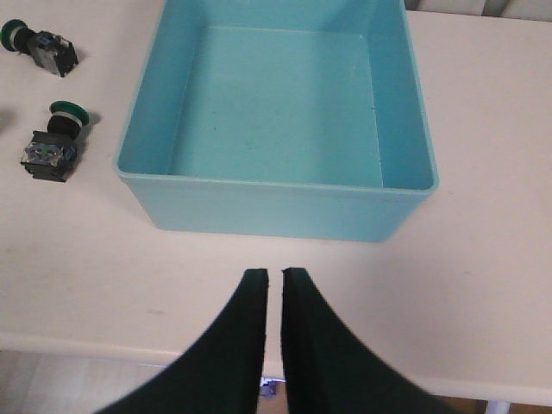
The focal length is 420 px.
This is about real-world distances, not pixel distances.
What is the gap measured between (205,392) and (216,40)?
0.52 meters

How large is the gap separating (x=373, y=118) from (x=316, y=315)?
410mm

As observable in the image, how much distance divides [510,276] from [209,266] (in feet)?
0.88

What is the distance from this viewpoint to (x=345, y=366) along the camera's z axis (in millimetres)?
70

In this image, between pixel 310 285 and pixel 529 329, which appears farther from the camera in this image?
pixel 529 329

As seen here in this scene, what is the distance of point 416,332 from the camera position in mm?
352

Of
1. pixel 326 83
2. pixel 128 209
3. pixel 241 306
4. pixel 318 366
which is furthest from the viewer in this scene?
pixel 326 83

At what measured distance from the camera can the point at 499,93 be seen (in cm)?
49.7

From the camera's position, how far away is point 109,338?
0.34 meters

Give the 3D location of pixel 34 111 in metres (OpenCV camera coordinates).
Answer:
(-0.255, -0.091, 0.457)

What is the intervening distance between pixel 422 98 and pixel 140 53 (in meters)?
0.33

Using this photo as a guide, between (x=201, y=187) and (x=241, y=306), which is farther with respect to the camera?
(x=201, y=187)

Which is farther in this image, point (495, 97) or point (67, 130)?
point (495, 97)

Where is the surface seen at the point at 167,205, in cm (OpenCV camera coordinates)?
(-8.4, 0.7, 33.8)

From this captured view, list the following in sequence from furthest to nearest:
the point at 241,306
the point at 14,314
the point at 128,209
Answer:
the point at 128,209 → the point at 14,314 → the point at 241,306

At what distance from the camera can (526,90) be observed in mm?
502

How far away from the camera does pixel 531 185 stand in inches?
17.06

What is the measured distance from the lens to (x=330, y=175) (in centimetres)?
42.5

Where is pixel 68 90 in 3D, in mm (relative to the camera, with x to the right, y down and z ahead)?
(-227, -118, 475)

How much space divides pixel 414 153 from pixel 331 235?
99 millimetres

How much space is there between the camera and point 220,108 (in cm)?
46.7

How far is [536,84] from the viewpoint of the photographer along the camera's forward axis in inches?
19.99

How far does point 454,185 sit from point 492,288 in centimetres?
10.7
